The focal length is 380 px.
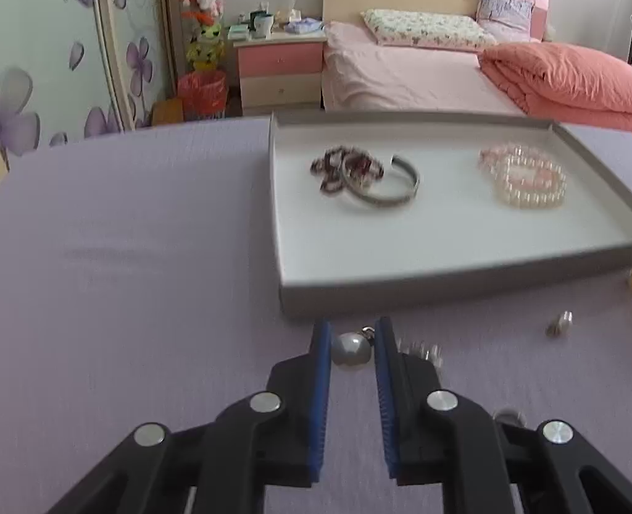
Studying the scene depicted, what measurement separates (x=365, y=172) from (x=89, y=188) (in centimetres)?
26.5

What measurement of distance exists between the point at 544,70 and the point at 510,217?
3.648 feet

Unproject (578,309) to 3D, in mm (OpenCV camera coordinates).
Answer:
(182, 40, 218)

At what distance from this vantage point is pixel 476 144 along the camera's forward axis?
1.188 ft

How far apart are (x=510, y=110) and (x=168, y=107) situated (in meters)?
1.494

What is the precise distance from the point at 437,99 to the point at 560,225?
104.2cm

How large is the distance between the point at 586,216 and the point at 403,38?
1.607 metres

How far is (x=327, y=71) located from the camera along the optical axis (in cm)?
167.0

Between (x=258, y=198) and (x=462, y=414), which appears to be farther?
(x=258, y=198)

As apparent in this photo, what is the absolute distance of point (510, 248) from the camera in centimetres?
25.9

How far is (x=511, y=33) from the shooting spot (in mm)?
1695

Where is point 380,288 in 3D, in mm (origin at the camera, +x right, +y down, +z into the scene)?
(35, 17, 205)

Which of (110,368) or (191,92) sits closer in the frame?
(110,368)

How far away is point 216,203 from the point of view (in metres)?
0.298

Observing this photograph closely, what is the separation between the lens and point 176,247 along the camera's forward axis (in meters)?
0.264

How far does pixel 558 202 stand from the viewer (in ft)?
0.981

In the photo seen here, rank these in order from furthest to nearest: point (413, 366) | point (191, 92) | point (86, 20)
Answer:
point (191, 92), point (86, 20), point (413, 366)

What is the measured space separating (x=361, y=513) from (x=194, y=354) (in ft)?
0.404

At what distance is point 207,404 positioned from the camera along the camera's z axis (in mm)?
185

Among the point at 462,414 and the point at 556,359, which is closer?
the point at 462,414

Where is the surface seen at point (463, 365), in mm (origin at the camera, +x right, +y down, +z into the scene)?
(82, 62, 197)

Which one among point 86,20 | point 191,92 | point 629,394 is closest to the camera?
point 629,394

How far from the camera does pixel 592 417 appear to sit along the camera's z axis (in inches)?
6.43
